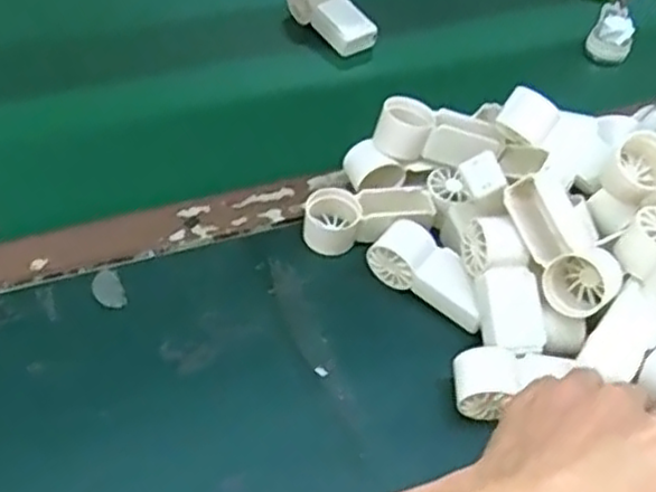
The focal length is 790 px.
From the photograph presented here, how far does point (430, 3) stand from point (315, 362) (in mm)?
436

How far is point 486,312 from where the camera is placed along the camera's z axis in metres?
0.52

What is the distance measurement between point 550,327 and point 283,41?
407 millimetres

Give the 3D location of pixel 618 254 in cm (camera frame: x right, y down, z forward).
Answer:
(18.8, 0.5, 51.6)

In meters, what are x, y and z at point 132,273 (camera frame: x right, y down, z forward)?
(-0.141, 0.020, 0.563)

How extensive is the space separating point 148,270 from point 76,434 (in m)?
0.13

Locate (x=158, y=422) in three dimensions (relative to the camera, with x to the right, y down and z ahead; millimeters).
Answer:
(-107, 112, 497)

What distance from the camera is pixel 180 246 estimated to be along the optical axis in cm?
58.2

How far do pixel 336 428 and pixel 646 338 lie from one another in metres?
0.20

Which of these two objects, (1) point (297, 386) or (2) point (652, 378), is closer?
(2) point (652, 378)

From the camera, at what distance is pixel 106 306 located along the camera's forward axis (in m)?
0.54

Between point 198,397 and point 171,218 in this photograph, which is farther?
point 171,218

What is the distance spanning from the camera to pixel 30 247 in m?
0.56

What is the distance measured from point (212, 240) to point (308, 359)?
0.12 meters

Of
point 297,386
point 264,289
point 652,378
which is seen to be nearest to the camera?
point 652,378

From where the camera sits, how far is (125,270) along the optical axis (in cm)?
56.4

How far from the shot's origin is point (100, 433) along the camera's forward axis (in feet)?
1.61

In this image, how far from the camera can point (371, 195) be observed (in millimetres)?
580

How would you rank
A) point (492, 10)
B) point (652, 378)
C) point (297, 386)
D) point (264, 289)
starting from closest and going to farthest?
1. point (652, 378)
2. point (297, 386)
3. point (264, 289)
4. point (492, 10)

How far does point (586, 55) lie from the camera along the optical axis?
0.79 meters

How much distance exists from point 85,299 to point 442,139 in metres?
0.28

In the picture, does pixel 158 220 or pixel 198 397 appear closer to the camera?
pixel 198 397

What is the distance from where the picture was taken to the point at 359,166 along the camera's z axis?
0.60 metres
